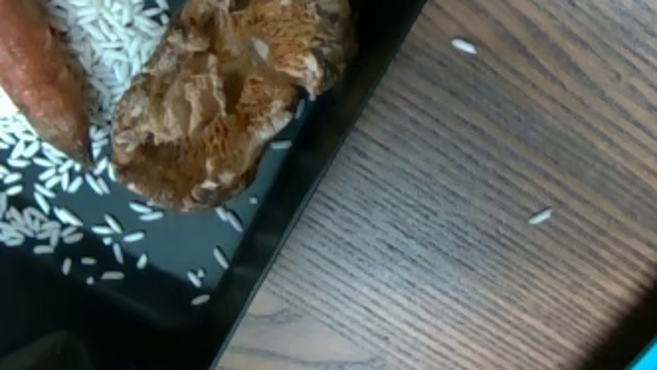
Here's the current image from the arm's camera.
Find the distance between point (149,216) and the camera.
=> ~18.9 cm
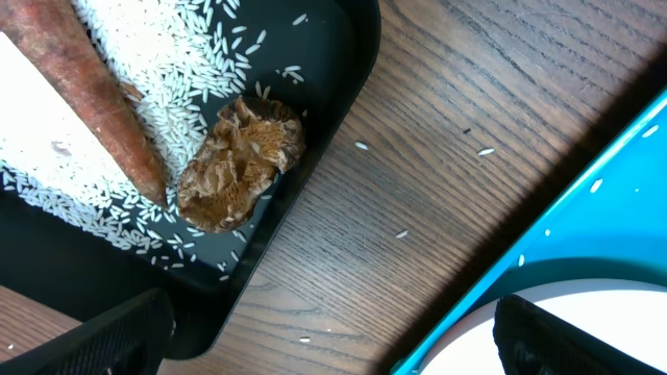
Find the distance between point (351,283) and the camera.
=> ~18.7 cm
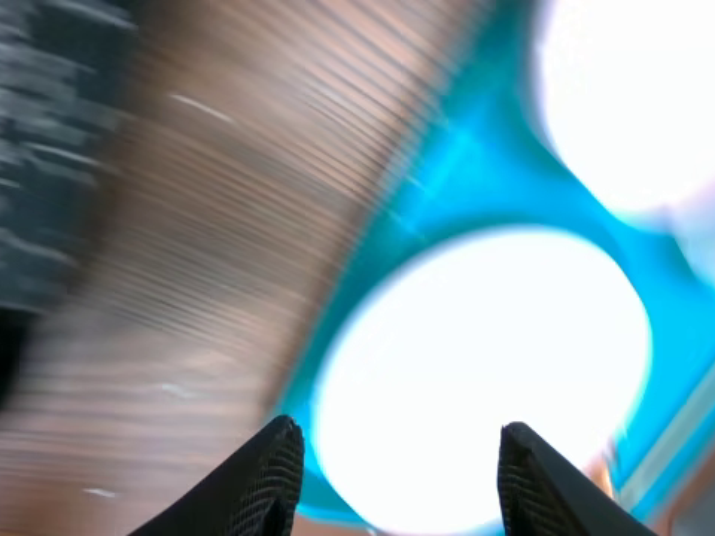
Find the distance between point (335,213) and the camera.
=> ~21.2 cm
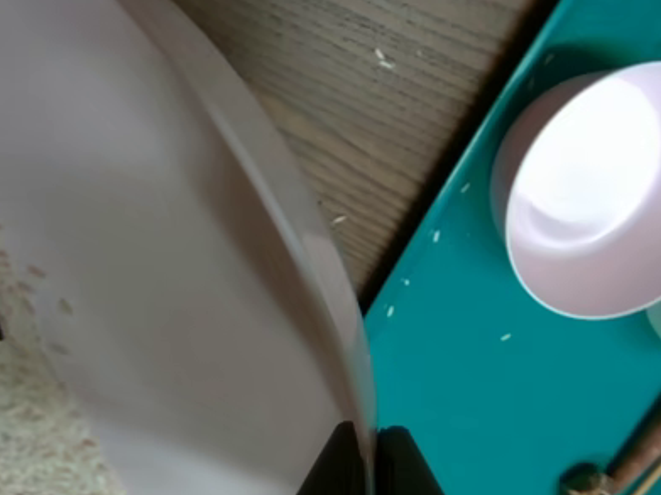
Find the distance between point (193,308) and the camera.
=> ~12.7 cm
